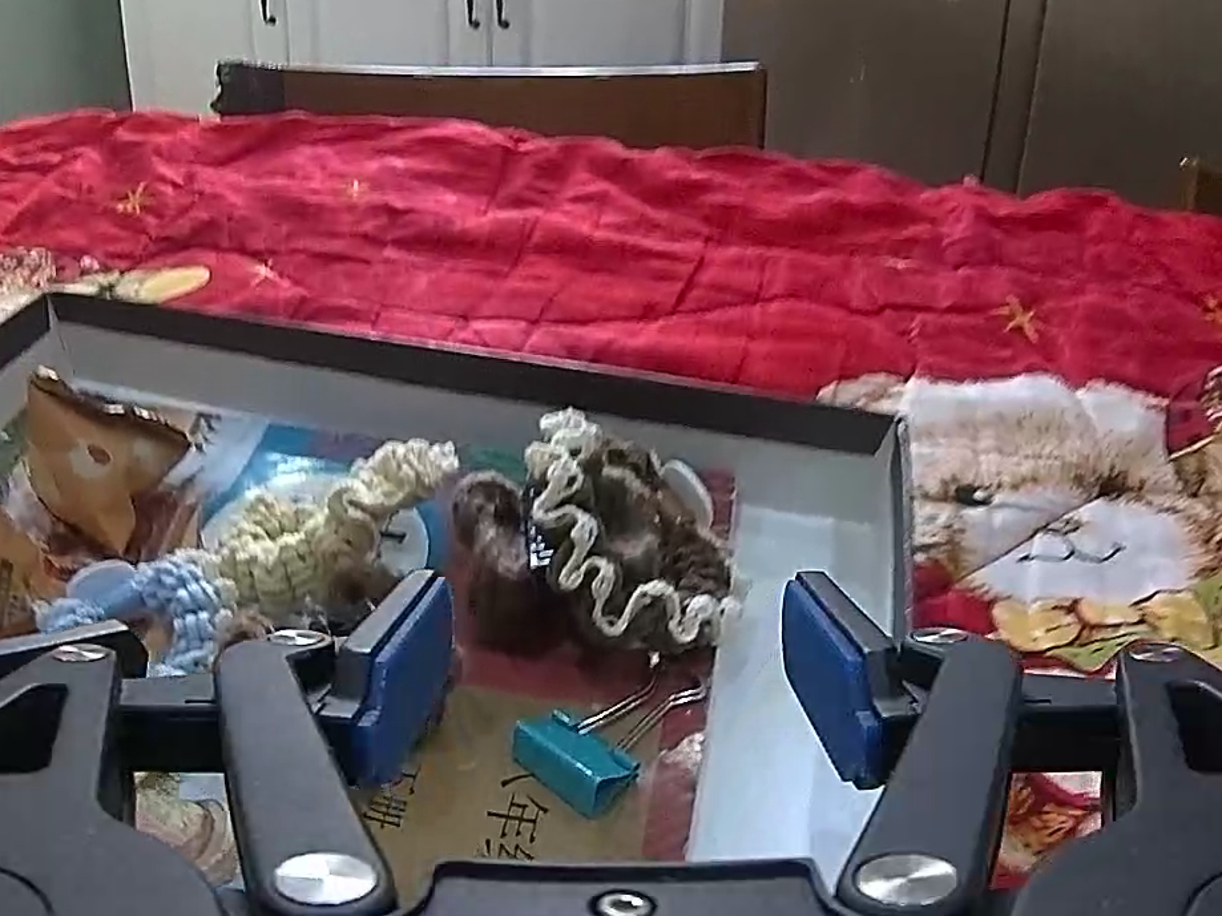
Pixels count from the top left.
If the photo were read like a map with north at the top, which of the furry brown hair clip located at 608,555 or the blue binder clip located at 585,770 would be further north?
the furry brown hair clip

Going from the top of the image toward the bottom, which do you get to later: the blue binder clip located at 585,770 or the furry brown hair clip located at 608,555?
the blue binder clip

